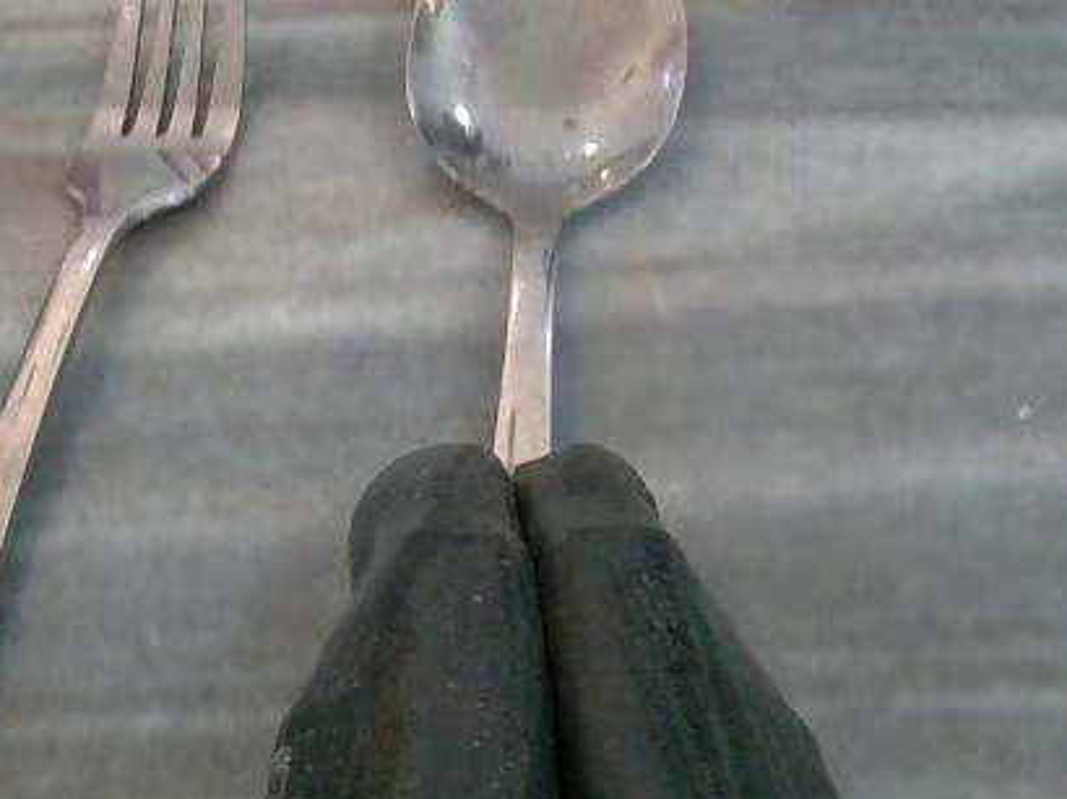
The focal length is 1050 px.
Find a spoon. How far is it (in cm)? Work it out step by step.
Pixel: (547, 19)
Edge pixels: (409, 102), (623, 184)
Size in pixels = √((623 − 409)² + (184 − 102)²) = 229 px
Physical size ≈ 3.4 cm
Distance from the camera = focal length × physical size / size in pixels = 1050 × 3.4 / 229 = 15.6 cm
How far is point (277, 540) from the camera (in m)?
0.111
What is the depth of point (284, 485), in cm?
11.6
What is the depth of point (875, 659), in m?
0.100
